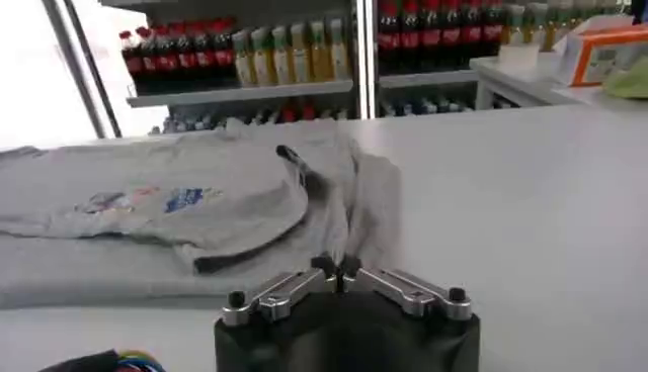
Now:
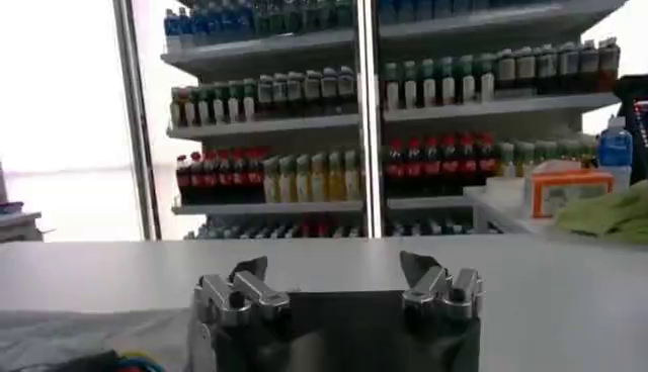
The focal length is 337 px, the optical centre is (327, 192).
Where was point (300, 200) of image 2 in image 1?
[280, 82]
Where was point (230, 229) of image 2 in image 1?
[201, 121]
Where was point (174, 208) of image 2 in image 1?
[129, 99]
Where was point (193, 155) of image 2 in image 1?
[140, 30]
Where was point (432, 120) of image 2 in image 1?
out of view
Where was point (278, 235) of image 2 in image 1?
[257, 122]
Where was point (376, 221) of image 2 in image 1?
[370, 102]
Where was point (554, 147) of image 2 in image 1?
[569, 8]
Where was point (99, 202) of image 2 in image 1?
[30, 99]
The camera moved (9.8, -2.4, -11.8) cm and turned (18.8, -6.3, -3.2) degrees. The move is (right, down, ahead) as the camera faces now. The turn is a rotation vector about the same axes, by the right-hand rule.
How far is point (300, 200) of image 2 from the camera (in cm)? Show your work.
Same point in image 1: (280, 82)
Lens distortion: small
Without the rotation = (280, 82) rotated by (-18.8, 6.3, 3.2) degrees = (322, 195)
Shift in x = 322 - 300 = 22 px
Pixels from centre = 322 - 327 = -5 px
Depth = (focal length * move right - pixels from centre * move ahead) / shift = (337 * 9.8 - (-5) * (-11.8)) / 22 = (3302.6 - 59) / 22 = 3243.6 / 22 = 147.4 cm
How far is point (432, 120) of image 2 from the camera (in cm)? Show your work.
Same point in image 1: out of view, so can't triangulate
Depth by eye ≈ 159.5 cm
